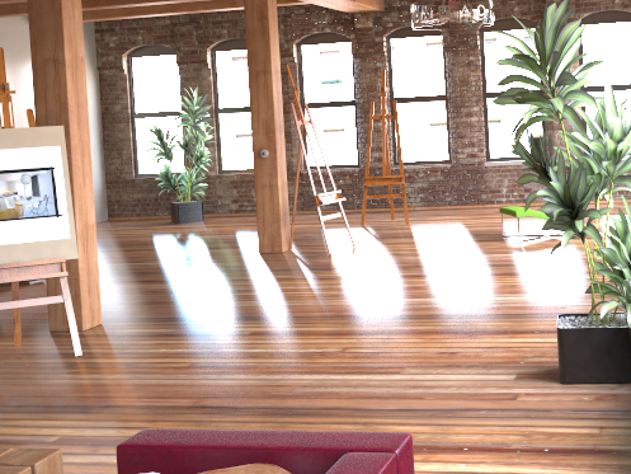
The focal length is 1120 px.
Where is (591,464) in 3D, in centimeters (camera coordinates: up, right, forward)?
(-96, 116, 476)

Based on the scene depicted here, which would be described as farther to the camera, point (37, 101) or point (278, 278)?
point (278, 278)

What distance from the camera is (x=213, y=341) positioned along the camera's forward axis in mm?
8031

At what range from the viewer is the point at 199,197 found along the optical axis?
727 inches

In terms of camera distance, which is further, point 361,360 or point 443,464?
point 361,360

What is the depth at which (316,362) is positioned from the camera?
710 centimetres

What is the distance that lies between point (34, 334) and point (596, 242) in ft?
15.4

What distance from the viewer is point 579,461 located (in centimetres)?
481

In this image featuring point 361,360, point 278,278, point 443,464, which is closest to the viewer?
point 443,464

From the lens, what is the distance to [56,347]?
8218mm

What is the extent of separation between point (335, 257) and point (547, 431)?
7017 mm

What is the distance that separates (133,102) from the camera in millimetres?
18819

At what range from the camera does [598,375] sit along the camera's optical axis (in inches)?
238

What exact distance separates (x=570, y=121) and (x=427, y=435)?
1.79 meters

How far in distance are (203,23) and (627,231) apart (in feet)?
41.7

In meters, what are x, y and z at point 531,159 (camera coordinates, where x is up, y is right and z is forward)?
(0.43, 1.20, 6.16)

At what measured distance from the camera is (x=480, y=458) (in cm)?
496

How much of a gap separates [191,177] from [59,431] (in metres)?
12.7

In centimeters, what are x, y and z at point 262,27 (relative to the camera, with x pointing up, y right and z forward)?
(237, -60, 1267)

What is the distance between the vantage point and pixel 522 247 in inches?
473

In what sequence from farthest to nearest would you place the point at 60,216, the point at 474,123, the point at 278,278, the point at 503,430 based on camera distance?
the point at 474,123 > the point at 278,278 > the point at 60,216 > the point at 503,430

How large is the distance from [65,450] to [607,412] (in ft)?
8.63
